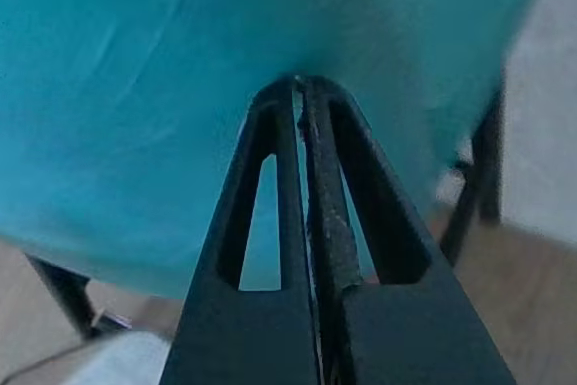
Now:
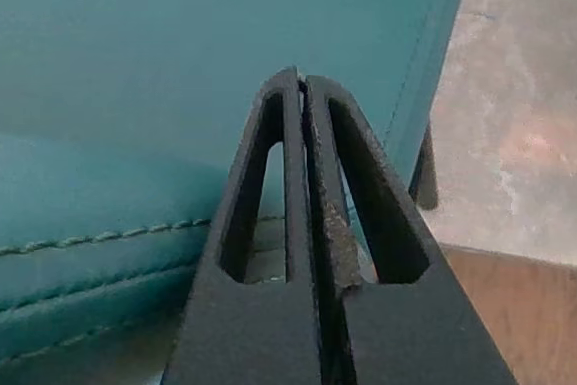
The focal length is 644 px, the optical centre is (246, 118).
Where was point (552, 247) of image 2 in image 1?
out of view
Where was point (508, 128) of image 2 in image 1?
out of view
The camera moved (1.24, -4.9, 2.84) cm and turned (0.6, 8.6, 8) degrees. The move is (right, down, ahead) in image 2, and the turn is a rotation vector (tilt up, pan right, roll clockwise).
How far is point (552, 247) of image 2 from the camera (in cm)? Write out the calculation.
Same point in image 1: out of view, so can't triangulate
Depth by eye ≈ 79.1 cm
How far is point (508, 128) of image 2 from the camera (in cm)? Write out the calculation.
Same point in image 1: out of view, so can't triangulate
Depth by eye ≈ 89.0 cm
